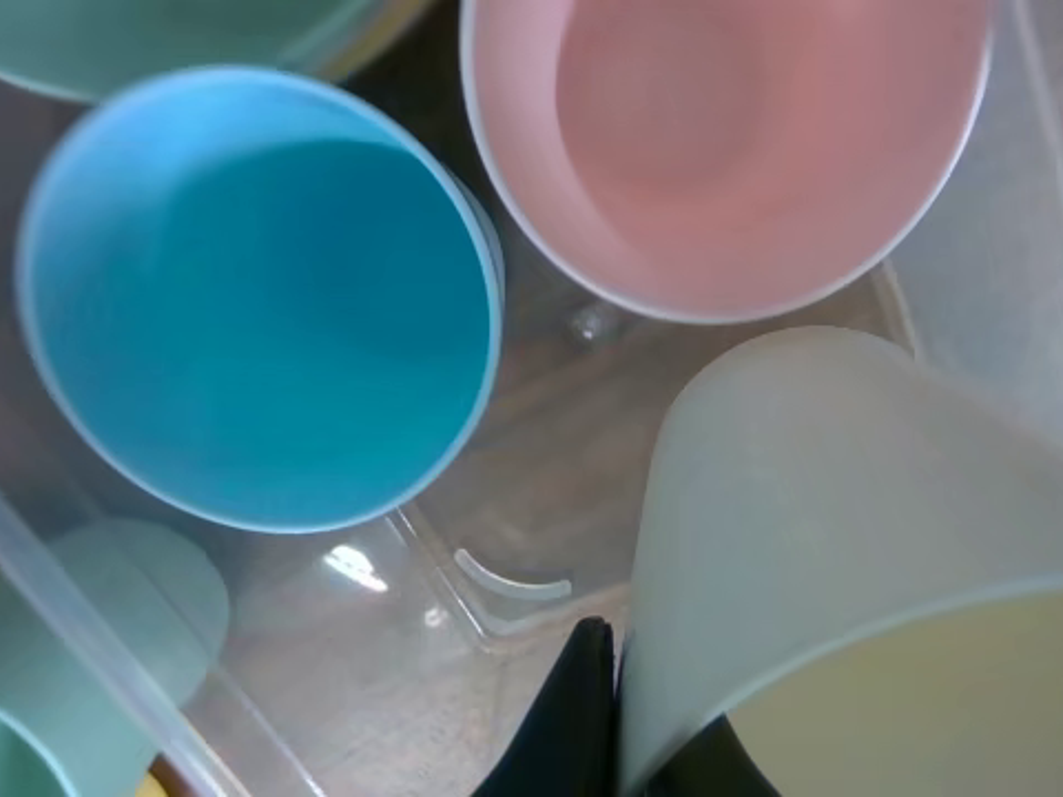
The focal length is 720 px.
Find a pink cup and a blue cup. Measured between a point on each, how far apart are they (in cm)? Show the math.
Pink cup: at (723, 136), depth ≈ 18.9 cm
Blue cup: at (260, 273), depth ≈ 17.2 cm
Gap in the image plane ≈ 12.0 cm
Depth gap = 18.9 − 17.2 = 1.7 cm
Total distance = √(gap in the image plane² + depth gap²) = √(12.0² + 1.7²) = 12.1 cm
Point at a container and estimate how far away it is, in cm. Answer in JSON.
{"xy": [401, 612], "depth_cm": 23.7}
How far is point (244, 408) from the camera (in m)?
0.15
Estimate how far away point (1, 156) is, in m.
0.19
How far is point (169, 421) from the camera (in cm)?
13.4
